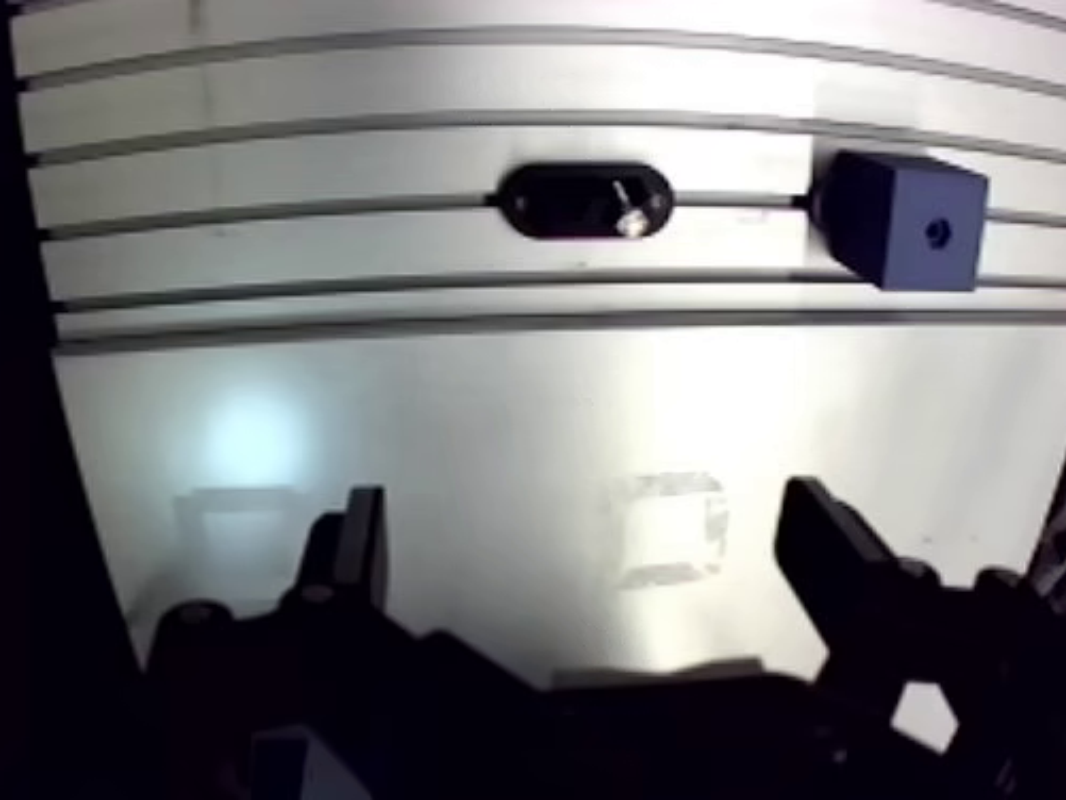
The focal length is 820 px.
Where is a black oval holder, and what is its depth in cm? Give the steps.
Location: (560, 201)
Edge pixels: (581, 162), (581, 239)
Span in pixels = 239 - 162 = 77 px
Actual span ≈ 4.6 cm
Distance = focal length · actual span / span in pixels = 820 · 4.6 / 77 = 49.0 cm
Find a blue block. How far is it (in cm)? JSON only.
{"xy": [903, 220], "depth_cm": 41.2}
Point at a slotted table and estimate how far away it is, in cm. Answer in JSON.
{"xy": [396, 152], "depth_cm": 46.2}
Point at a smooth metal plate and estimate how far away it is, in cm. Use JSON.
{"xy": [460, 426], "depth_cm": 53.0}
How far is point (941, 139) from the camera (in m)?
0.463
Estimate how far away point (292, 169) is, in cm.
46.5
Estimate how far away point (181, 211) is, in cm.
47.8
